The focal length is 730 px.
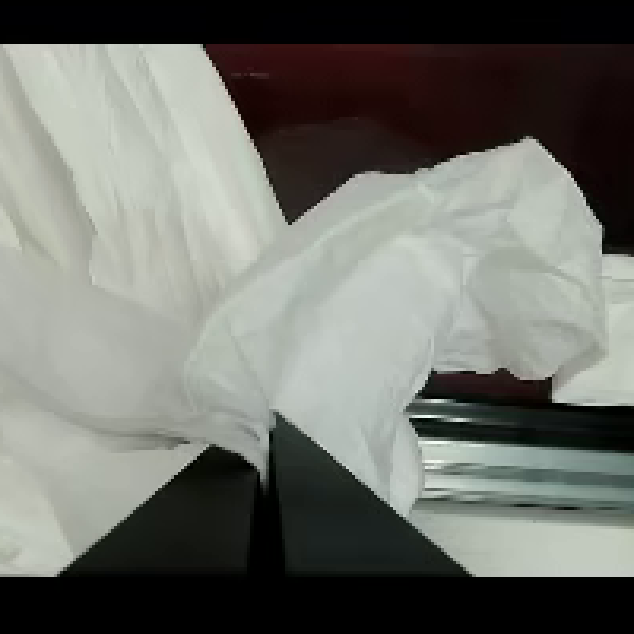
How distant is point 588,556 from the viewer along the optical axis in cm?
43.9

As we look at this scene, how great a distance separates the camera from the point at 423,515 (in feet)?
1.41

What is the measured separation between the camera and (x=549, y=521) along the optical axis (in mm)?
438

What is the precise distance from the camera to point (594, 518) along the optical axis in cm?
44.0

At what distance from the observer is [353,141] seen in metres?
0.39

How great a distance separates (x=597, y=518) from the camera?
1.444ft

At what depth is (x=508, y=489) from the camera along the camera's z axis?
43.4 centimetres

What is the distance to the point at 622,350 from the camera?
0.40 metres

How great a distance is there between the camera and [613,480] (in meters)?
0.44
